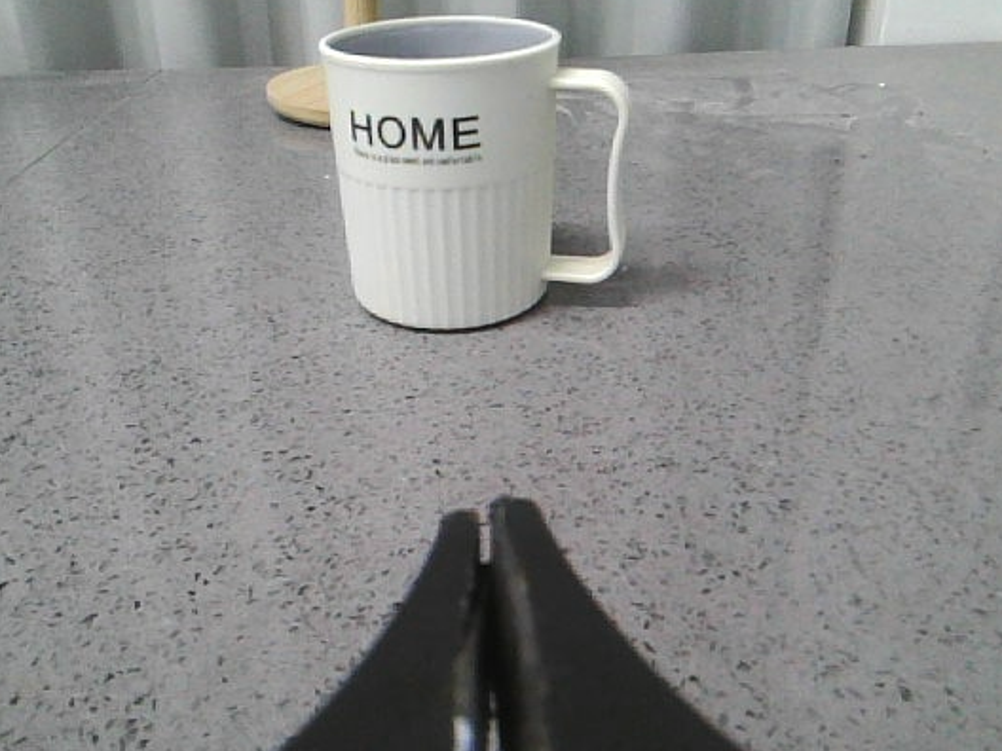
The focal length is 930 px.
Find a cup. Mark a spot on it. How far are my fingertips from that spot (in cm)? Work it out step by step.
Where the fingertips would meet: at (498, 575), depth ≈ 11.7 cm
Cup: at (448, 171), depth ≈ 31.0 cm
Forward = object depth − fingertip depth = 31.0 − 11.7 = 19.3 cm
Right of the fingertips ≈ -1.2 cm
Down from the fingertips ≈ -8.1 cm
Distance = √(forward² + right² + down²) = √(19.3² + (-1.2)² + (-8.1)²) = 21.0 cm
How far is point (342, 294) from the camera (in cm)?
37.0
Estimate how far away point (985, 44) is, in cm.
75.6
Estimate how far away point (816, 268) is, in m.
0.382
